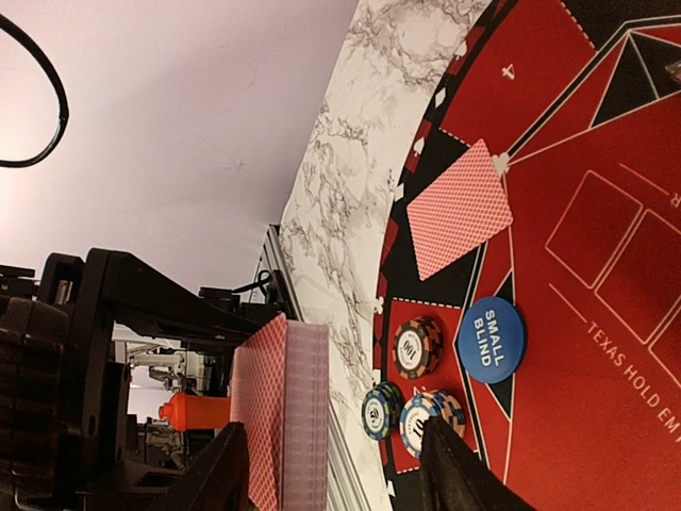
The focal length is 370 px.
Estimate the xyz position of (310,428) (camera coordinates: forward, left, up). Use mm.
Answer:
(100, 6, -52)

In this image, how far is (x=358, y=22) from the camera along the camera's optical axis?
42.4 cm

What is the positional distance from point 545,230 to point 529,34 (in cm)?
12.4

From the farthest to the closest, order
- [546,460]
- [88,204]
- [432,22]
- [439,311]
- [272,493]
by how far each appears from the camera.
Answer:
[88,204] > [432,22] > [439,311] > [546,460] > [272,493]

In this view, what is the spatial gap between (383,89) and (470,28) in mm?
128

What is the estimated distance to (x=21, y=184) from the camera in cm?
49.5

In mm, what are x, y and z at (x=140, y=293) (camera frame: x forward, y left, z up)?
(124, 71, -15)

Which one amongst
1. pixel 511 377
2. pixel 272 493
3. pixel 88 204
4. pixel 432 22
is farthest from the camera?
pixel 88 204

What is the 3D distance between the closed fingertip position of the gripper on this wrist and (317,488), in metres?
0.02

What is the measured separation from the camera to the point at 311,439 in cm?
9.9

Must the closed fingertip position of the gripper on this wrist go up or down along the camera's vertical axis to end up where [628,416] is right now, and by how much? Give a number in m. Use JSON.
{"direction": "down", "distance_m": 0.017}

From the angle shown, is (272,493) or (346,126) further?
(346,126)

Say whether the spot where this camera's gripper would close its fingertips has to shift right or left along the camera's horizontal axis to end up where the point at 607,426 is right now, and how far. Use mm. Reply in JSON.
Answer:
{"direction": "right", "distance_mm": 119}

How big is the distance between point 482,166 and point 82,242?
69.9 centimetres

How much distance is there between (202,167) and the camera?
1.912 feet

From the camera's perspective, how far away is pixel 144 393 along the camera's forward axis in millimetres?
3191

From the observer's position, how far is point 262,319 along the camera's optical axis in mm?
486

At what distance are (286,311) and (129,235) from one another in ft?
1.19

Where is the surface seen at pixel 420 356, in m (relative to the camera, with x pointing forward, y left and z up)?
(0.225, -0.057, -0.066)

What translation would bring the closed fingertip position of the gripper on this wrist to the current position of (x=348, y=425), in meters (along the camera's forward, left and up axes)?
(0.229, -0.015, -0.112)

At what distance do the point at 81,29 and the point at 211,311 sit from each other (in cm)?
53.4

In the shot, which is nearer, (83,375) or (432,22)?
(83,375)

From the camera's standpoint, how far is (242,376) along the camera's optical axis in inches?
5.92

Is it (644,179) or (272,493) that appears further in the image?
(644,179)

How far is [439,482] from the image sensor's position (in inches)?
3.02

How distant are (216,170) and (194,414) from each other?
1.743 ft

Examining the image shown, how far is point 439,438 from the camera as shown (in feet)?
0.26
